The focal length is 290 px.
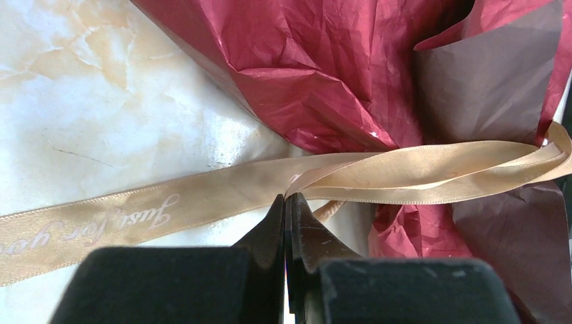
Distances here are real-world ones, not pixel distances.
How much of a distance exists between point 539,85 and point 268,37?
0.117 metres

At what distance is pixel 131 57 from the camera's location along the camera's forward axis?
119 mm

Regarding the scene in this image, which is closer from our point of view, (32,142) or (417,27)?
(32,142)

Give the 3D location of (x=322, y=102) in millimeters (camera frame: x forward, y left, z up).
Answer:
(126, -14, 26)

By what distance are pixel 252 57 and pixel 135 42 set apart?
0.054 m

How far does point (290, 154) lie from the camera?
16.9 cm

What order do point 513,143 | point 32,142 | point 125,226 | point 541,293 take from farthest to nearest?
point 541,293 > point 513,143 > point 125,226 > point 32,142

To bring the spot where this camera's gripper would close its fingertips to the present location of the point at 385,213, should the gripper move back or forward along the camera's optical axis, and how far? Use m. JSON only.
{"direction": "forward", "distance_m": 0.021}

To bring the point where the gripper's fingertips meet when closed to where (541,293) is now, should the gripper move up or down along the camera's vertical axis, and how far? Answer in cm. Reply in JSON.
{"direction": "down", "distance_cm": 5.8}

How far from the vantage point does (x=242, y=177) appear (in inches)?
5.89

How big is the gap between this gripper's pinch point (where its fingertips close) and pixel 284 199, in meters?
0.013

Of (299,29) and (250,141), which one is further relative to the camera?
(250,141)

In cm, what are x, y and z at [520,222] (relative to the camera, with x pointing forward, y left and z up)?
(16.6, -13.3, -3.5)

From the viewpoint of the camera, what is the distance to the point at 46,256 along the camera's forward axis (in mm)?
113

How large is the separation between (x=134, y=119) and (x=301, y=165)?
0.079 m

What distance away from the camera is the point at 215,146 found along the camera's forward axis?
14.5cm

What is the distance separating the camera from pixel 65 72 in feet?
0.354

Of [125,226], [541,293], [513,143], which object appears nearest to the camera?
[125,226]

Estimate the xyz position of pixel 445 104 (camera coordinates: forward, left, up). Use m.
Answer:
(0.142, -0.076, 0.028)

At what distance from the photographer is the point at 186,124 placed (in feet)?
0.446

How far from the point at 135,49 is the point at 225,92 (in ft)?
0.139

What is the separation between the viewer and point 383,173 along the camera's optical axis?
13.8 centimetres

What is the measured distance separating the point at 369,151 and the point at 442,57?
0.178 ft

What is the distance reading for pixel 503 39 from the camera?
112mm

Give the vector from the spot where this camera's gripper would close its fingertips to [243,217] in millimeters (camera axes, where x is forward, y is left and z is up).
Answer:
(9, 26, -10)

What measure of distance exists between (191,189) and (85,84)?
60mm

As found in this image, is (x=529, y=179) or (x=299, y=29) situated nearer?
(x=299, y=29)
